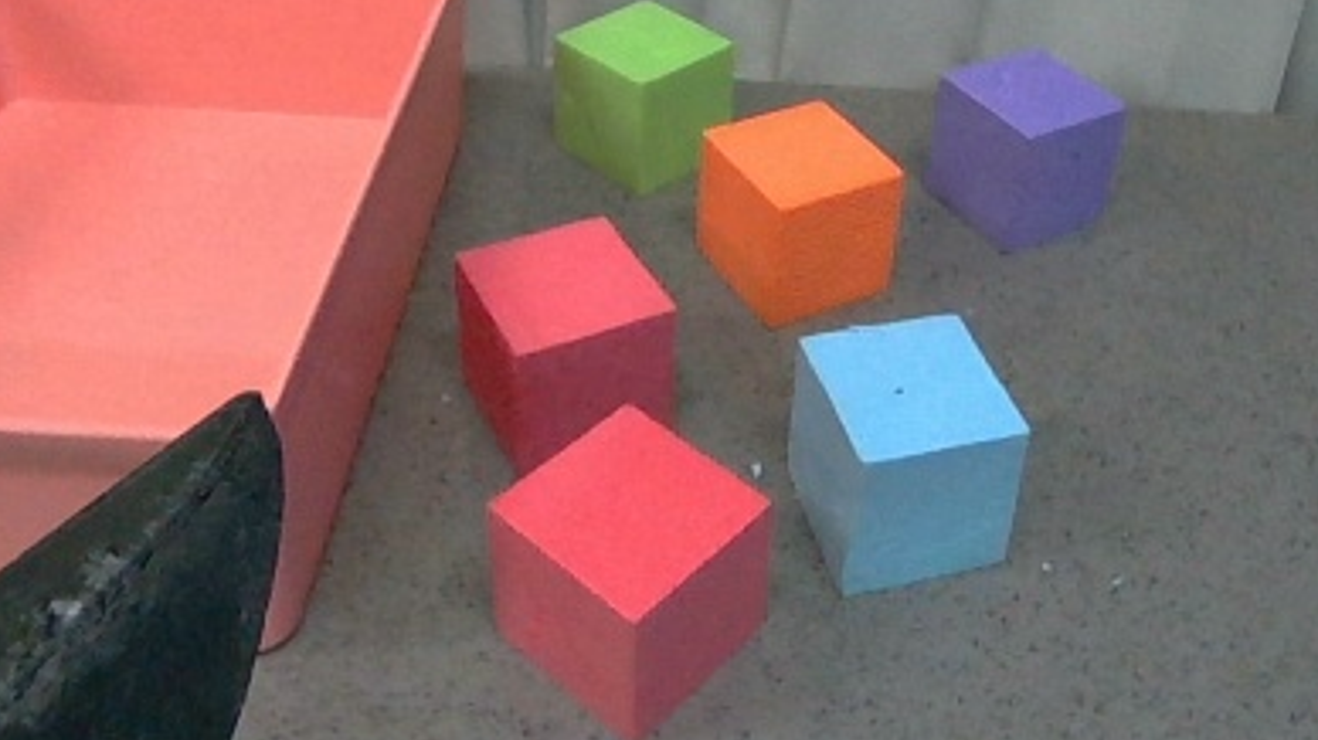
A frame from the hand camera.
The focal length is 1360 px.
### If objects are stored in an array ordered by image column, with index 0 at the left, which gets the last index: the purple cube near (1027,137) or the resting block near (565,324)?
The purple cube

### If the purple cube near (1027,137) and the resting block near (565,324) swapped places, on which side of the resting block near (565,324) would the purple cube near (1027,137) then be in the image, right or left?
Left

